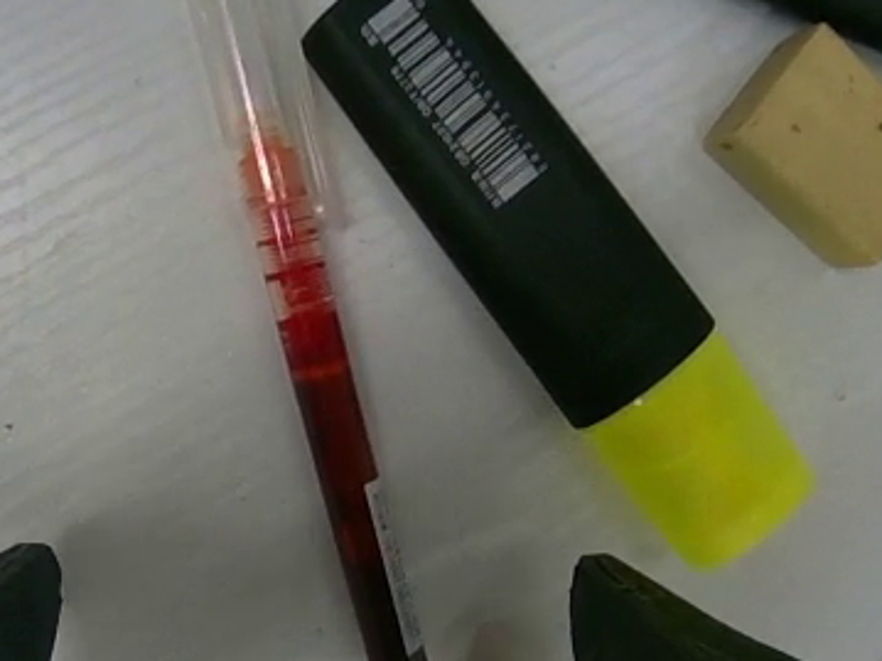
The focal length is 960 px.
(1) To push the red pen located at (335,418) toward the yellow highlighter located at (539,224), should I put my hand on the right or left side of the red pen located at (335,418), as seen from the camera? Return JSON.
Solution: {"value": "left"}
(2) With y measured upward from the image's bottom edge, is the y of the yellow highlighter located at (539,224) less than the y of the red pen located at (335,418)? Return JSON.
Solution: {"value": "no"}
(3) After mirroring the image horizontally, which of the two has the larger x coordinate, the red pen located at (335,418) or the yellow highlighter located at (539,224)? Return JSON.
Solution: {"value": "the red pen"}
